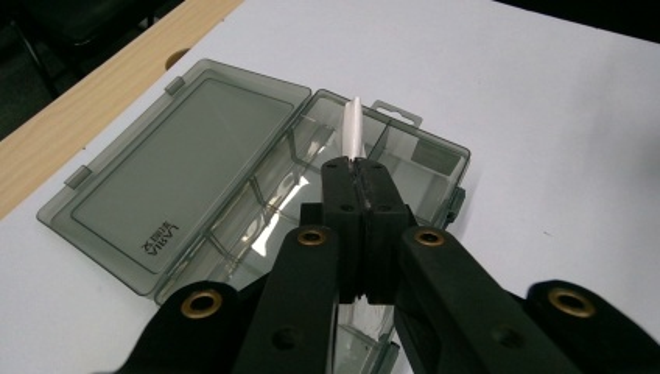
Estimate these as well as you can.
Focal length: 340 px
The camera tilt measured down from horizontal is 61 degrees.
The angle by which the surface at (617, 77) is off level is 0 degrees.
